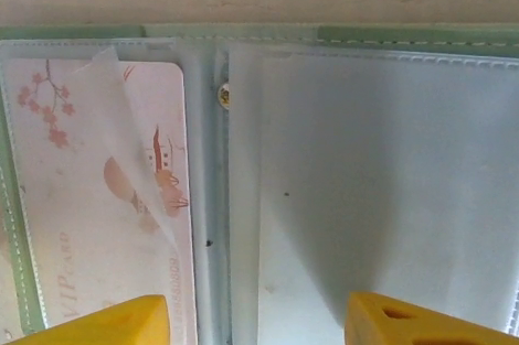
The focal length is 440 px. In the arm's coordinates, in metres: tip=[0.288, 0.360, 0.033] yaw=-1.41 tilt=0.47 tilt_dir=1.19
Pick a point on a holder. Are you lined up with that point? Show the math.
Holder: pixel (420, 33)
Where the gripper would land: (272, 295)
Error right in the picture ≈ 0.028 m
Error up in the picture ≈ 0.058 m
Picture right, in the arm's axes = (cos(yaw), sin(yaw)) = (cos(-1.41), sin(-1.41)) = (0.160, -0.987)
Picture up, in the arm's axes = (-sin(yaw), cos(yaw)) = (0.987, 0.160)
Move = error right × picture right + error up × picture up = 0.028 × (0.160, -0.987) + 0.058 × (0.987, 0.160) = (0.062, -0.018) m
New position = tip + move = (0.288, 0.360) + (0.062, -0.018) = (0.350, 0.342) m
Length of the move = √(0.062² + (-0.018)²) = 0.065 m
Lined up (within 0.02 m)? 0.065 ≥ 0.02, so no
